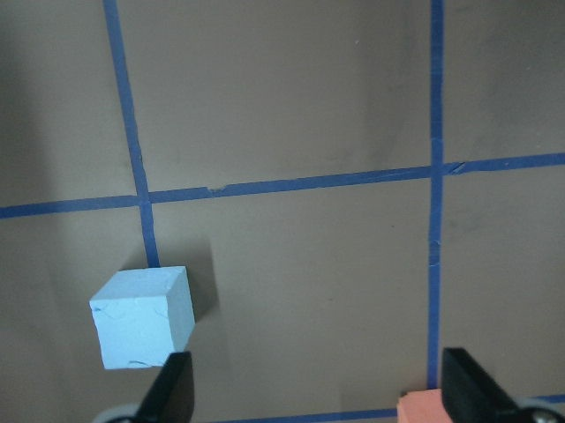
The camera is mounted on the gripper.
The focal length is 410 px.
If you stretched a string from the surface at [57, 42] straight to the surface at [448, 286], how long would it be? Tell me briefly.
Approximately 15 inches.
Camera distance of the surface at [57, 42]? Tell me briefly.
Approximately 12 inches.
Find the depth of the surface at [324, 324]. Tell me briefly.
About 15 inches from the camera.
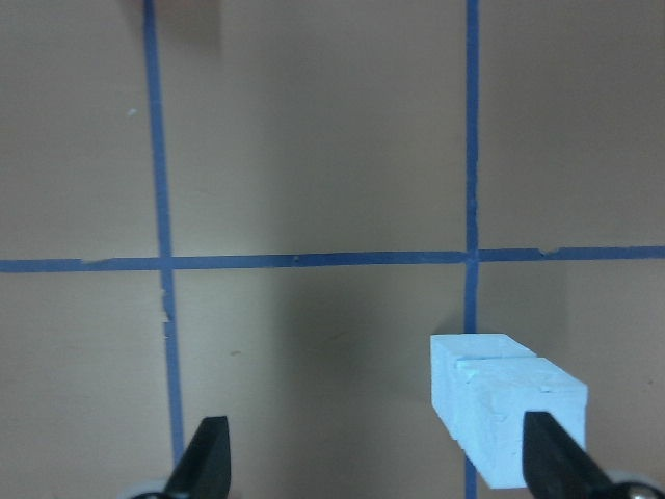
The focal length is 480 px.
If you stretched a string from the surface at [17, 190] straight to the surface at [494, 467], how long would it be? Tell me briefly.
Approximately 15 inches.
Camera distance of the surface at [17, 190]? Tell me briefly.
Approximately 14 inches.
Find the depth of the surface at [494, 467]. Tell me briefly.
About 11 inches from the camera.
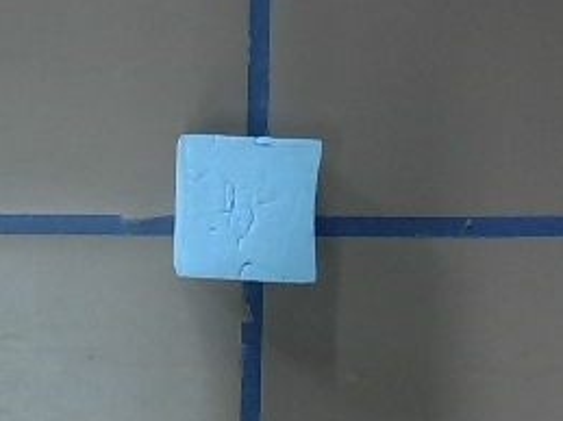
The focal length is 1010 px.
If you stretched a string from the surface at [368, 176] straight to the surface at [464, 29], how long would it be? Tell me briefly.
Approximately 3 inches.
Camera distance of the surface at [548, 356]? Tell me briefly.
Approximately 20 inches.
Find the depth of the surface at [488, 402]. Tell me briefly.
About 20 inches from the camera.
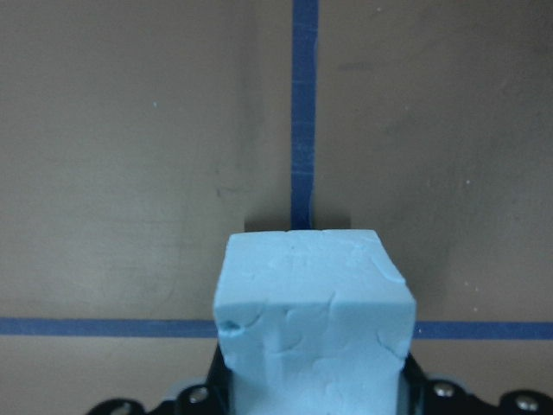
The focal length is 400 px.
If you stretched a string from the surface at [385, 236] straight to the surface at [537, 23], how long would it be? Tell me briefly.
Approximately 4 inches.
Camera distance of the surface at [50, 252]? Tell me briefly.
Approximately 7 inches.
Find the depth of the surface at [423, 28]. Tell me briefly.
About 6 inches from the camera.
